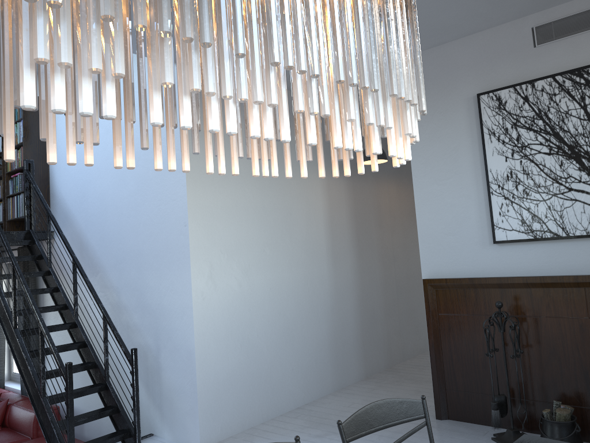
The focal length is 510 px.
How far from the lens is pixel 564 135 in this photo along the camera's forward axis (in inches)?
154

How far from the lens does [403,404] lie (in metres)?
2.01

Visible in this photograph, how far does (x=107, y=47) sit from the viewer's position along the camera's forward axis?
1.54 feet

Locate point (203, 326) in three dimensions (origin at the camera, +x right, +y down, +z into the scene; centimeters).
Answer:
(-78, 107, 435)

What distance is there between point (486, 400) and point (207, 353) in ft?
7.75

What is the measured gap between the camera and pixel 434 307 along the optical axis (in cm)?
454

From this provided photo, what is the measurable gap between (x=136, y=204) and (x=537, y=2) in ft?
12.6

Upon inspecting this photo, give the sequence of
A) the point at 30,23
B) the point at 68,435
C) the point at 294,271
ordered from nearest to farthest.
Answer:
the point at 30,23 → the point at 68,435 → the point at 294,271

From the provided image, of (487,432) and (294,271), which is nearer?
(487,432)

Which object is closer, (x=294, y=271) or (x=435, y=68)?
(x=435, y=68)

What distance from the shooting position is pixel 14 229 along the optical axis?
6.25 metres

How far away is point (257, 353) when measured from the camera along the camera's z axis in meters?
4.78

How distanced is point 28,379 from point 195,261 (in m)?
1.75

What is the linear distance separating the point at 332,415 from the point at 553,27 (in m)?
3.85

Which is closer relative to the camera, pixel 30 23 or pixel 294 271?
pixel 30 23

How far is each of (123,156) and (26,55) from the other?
4875 mm

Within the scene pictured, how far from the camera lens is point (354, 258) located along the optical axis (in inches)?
243

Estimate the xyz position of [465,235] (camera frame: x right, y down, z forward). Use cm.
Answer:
(148, 30, 443)

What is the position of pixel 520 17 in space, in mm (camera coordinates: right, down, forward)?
(1835, -1495, 4154)

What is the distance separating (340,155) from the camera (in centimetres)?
98

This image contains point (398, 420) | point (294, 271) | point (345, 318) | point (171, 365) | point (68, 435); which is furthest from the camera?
point (345, 318)

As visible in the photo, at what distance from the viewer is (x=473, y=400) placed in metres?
4.31

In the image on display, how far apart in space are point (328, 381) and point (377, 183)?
2.63 meters
